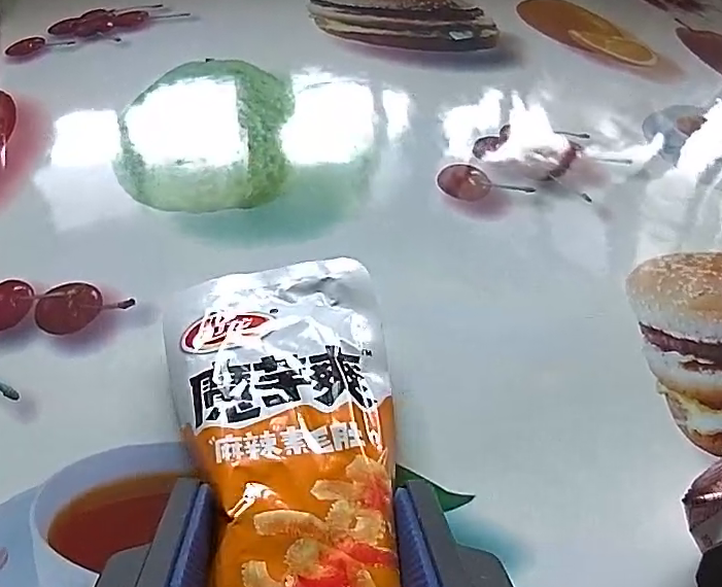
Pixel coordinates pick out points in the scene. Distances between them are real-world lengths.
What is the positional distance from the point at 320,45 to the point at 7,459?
208 mm

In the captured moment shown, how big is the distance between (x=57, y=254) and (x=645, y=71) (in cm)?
28.7

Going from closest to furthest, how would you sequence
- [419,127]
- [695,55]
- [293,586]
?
[293,586] < [419,127] < [695,55]

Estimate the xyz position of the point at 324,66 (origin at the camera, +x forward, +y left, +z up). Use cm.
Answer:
(24.9, 1.3, 9.4)

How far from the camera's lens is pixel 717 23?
14.73 inches

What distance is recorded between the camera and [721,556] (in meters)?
0.118

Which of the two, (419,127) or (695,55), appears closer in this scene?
(419,127)

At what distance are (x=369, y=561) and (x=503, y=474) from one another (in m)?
0.052

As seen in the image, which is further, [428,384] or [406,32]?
[406,32]

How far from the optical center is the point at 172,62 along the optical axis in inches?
9.56

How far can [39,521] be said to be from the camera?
124 millimetres

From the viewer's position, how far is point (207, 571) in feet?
0.337

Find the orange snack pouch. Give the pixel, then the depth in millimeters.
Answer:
[297,533], 108 millimeters

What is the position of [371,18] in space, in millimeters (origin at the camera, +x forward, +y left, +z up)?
(284, -7, 132)

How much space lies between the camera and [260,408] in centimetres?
12.7

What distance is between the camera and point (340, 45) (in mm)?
262

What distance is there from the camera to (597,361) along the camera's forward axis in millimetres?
172

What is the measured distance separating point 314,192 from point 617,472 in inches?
4.84
